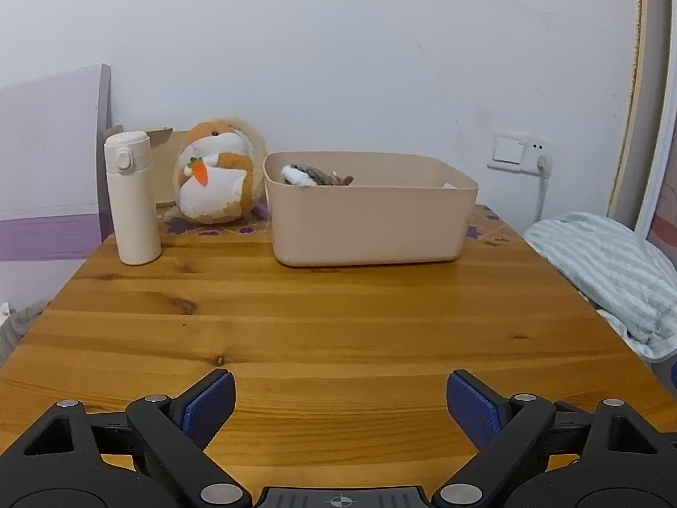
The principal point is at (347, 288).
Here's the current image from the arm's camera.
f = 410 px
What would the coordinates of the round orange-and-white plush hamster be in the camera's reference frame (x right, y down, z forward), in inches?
[-7.7, -6.1, 23.6]
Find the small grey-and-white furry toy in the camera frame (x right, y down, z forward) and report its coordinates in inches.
[-1.3, -4.9, 18.8]
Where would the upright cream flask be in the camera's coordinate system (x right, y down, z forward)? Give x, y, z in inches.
[-10.9, -4.2, 18.9]
